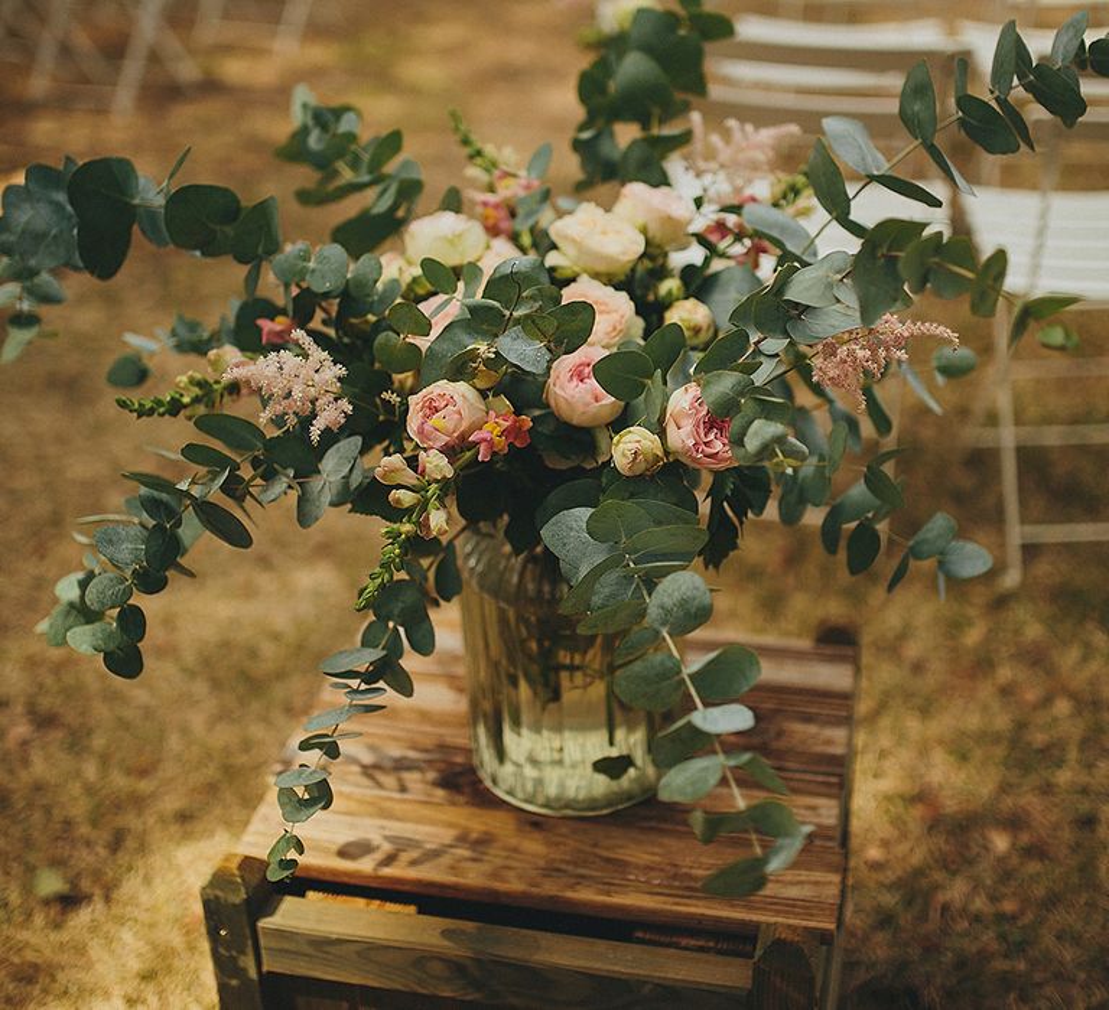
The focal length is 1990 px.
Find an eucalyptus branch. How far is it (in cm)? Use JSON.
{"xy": [702, 707], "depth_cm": 131.6}
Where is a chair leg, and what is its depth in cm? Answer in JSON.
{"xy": [1008, 456], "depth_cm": 268.0}
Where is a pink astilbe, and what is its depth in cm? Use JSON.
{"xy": [870, 352], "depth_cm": 137.9}
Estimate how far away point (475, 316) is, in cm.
142.3
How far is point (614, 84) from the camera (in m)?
1.66
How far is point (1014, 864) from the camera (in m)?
2.19
